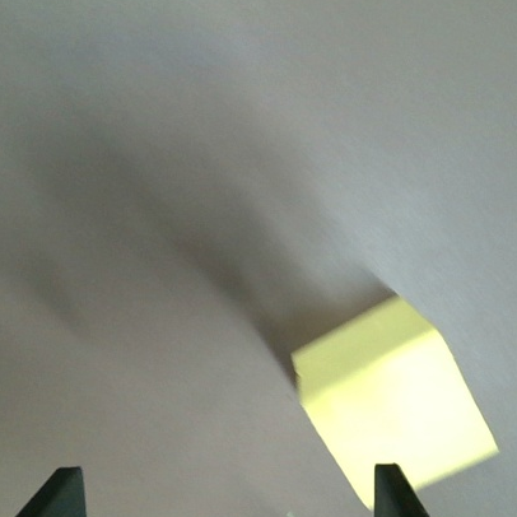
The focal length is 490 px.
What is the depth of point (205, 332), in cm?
25.5
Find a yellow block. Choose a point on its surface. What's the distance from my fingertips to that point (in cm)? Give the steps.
Where the fingertips would meet: pixel (230, 470), depth ≈ 16.4 cm
Yellow block: pixel (385, 396), depth ≈ 19.7 cm
Forward = object depth − fingertip depth = 19.7 − 16.4 = 3.3 cm
Right of the fingertips ≈ 6.0 cm
Down from the fingertips ≈ -1.8 cm
Distance = √(forward² + right² + down²) = √(3.3² + 6.0² + (-1.8)²) = 7.1 cm
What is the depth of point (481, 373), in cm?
25.5
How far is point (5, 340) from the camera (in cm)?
25.9
